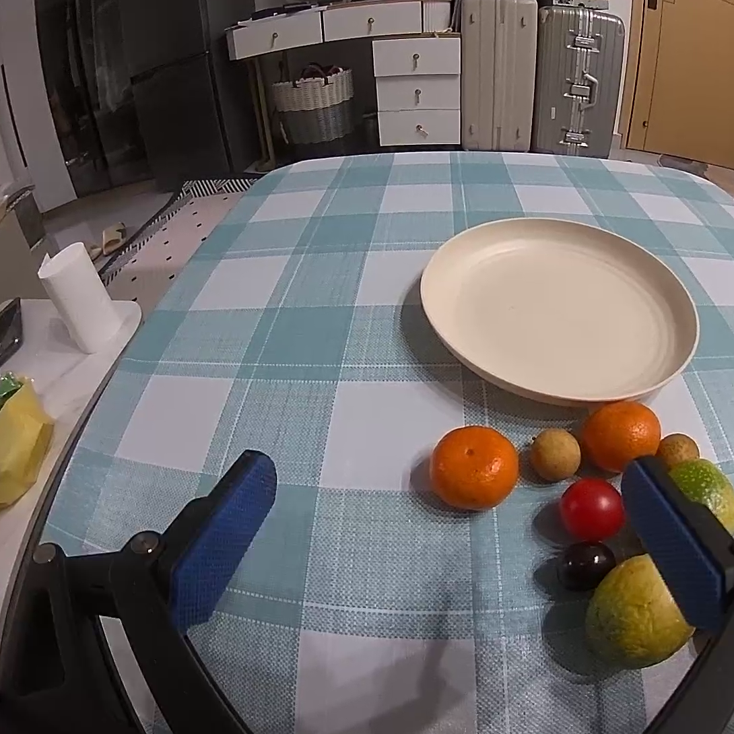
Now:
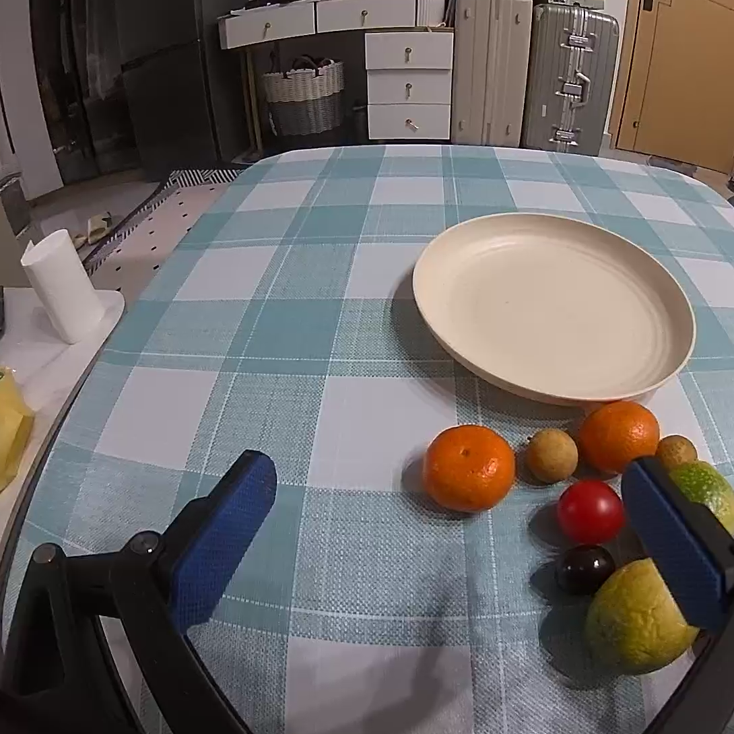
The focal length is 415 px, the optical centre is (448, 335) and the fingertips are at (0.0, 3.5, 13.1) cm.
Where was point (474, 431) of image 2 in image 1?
[479, 432]
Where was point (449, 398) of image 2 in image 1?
[456, 401]
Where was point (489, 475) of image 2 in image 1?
[492, 474]
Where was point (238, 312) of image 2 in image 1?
[253, 320]
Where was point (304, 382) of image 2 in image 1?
[317, 388]
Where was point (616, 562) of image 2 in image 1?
[616, 558]
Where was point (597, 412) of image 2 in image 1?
[599, 412]
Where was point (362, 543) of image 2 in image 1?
[372, 541]
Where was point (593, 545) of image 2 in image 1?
[594, 541]
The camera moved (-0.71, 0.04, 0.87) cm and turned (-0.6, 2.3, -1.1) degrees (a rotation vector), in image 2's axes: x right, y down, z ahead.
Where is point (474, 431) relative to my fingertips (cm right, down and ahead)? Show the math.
Same point in image 1: (479, 432)
Lens distortion: small
Without the rotation = (479, 432) rotated by (0.6, -2.3, 1.1) degrees = (460, 428)
Parallax in x = 460 - 474 = -14 px
Pixels from centre = 460 - 448 = 12 px
Depth = (focal length * move right - pixels from centre * move ahead) / parallax = (415 * (-0.71) - 12 * 0.87) / (-14) = (-294.65 - 10.44) / (-14) = -305.09 / (-14) = 21.8 cm
Right of the camera = (x - centre x) * depth / focal length = (474 - 448) * 21.8 / 415 = 1.4 cm
Down from the camera = (y - centre y) * depth / focal length = (431 - 335) * 21.8 / 415 = 5.0 cm
From the fingertips = (right, down, depth) - fingertips = (1.4, 5.0, 21.8) - (0.0, 3.5, 13.1) = (1.4, 1.5, 8.7) cm
Would closing now pinch that exact spot? no
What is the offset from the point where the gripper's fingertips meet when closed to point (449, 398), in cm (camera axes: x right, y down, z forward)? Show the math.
Same point in image 1: (456, 401)
Lens distortion: small
Without the rotation = (456, 401) rotated by (0.6, -2.3, 1.1) degrees = (438, 397)
Parallax in x = 438 - 449 = -11 px
Pixels from centre = 438 - 448 = -10 px
Depth = (focal length * move right - pixels from centre * move ahead) / parallax = (415 * (-0.71) - (-10) * 0.87) / (-11) = (-294.65 - (-8.7)) / (-11) = -285.95 / (-11) = 26.0 cm
Right of the camera = (x - centre x) * depth / focal length = (449 - 448) * 26.0 / 415 = 0.1 cm
Down from the camera = (y - centre y) * depth / focal length = (398 - 335) * 26.0 / 415 = 3.9 cm
From the fingertips = (right, down, depth) - fingertips = (0.1, 3.9, 26.0) - (0.0, 3.5, 13.1) = (0.1, 0.4, 12.9) cm
Would closing now pinch that exact spot? no
